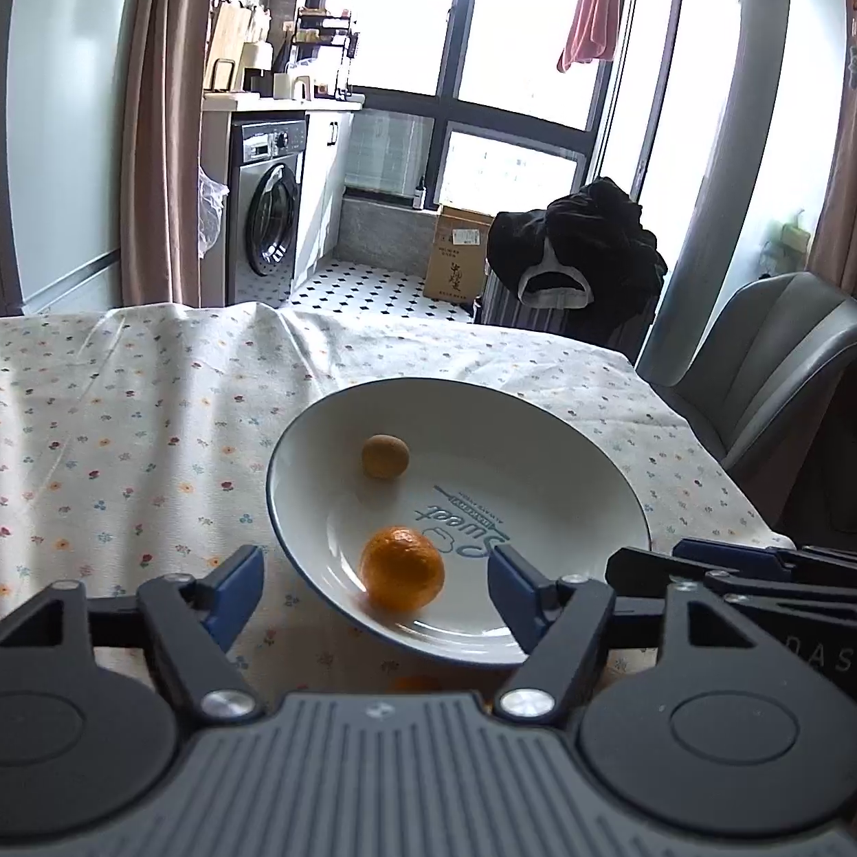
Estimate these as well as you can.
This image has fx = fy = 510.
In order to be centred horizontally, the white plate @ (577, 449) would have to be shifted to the left.
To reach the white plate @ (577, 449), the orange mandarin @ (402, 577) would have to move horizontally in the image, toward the right.
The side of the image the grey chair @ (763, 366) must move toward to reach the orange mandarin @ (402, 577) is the left.
